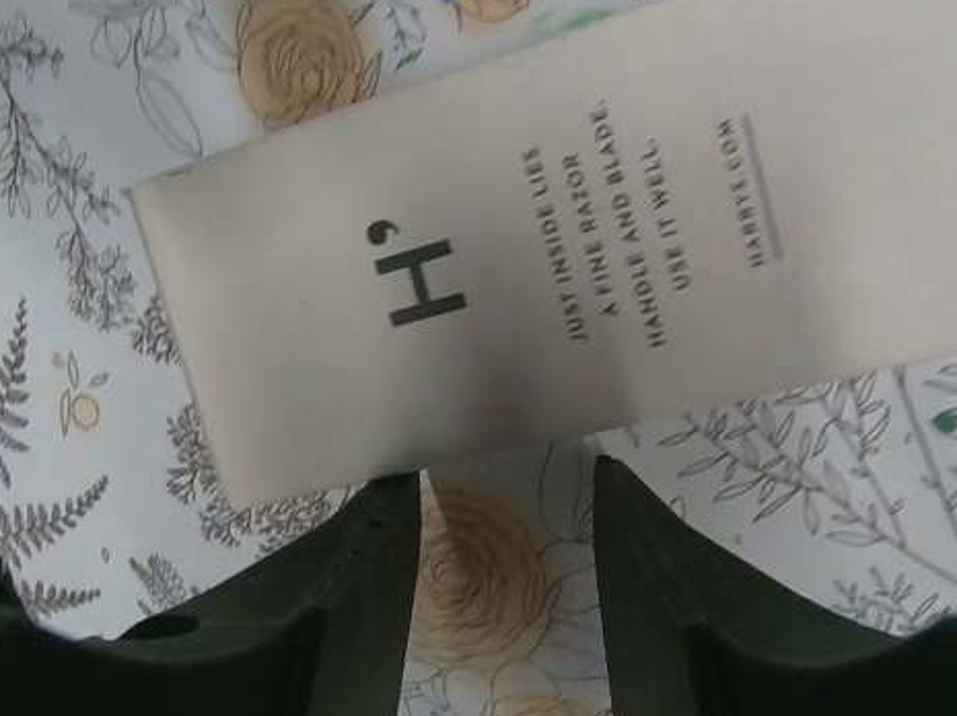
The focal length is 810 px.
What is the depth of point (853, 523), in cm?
14.5
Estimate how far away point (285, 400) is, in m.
0.127
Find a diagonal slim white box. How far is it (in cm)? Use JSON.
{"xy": [875, 151], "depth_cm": 10.4}
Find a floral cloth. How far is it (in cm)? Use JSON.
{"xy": [75, 36], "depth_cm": 16.3}
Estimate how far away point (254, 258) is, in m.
0.123
